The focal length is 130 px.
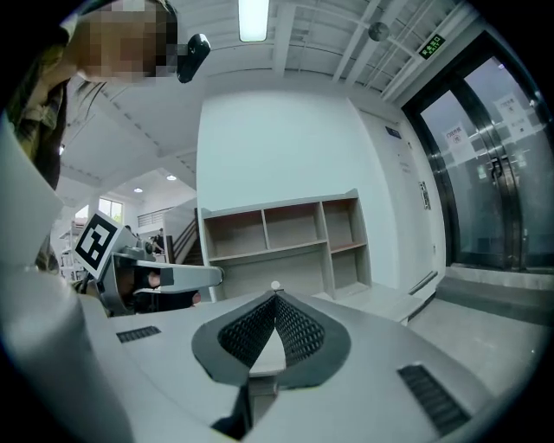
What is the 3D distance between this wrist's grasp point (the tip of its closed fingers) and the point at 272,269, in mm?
682

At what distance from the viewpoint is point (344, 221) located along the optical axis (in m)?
0.821

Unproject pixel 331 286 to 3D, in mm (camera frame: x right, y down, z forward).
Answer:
(303, 353, 658)

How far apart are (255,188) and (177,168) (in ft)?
8.323

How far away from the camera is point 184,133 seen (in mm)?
1507

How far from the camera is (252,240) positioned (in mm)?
759

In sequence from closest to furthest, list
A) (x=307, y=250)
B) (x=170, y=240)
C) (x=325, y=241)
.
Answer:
(x=325, y=241) → (x=307, y=250) → (x=170, y=240)

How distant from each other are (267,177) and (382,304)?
0.953 m

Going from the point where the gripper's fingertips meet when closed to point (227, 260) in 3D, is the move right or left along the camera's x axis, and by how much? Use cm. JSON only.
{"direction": "left", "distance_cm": 28.9}

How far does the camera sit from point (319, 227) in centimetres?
72.2

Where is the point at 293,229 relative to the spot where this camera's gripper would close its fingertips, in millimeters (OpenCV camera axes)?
(104, -18, 678)

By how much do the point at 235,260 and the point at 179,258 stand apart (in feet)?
14.082

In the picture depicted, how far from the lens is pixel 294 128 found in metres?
0.838

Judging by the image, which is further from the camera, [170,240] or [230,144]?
[170,240]

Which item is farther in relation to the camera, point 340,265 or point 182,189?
point 182,189

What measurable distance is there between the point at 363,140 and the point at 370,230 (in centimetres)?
77.9

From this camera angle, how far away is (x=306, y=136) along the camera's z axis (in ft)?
2.761

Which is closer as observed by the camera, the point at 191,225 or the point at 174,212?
the point at 174,212

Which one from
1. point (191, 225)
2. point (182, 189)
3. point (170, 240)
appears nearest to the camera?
point (170, 240)

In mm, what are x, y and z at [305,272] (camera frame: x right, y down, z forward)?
(179, 298, 767)

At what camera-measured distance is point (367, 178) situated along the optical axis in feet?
2.829

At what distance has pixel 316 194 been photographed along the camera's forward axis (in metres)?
0.810

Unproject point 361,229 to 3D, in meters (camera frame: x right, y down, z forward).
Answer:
(0.520, 0.036, 0.720)

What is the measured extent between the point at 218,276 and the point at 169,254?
4.586m

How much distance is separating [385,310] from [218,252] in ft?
3.060

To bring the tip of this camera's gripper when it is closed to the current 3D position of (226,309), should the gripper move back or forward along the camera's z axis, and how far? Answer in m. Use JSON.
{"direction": "back", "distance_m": 0.034}

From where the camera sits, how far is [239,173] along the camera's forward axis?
2.543 ft
